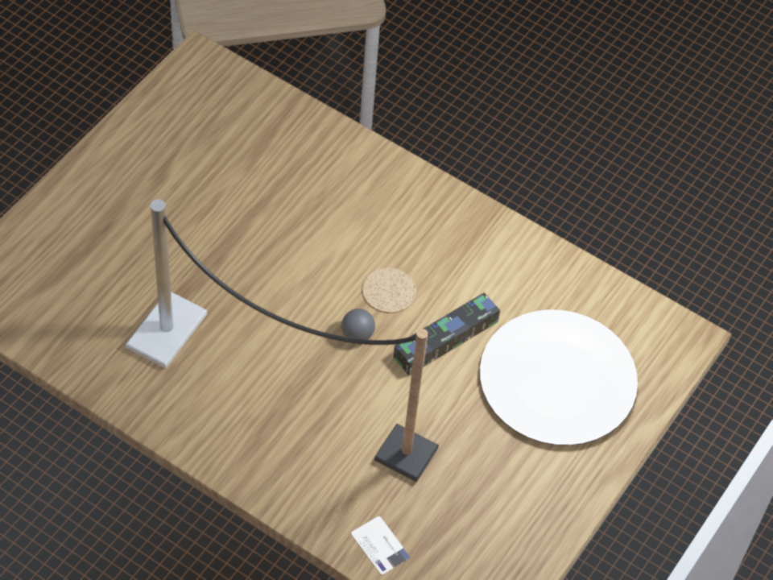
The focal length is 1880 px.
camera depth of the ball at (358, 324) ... 3.10 m
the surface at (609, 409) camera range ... 3.08 m
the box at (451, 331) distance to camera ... 3.12 m
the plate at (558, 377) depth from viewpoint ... 3.12 m
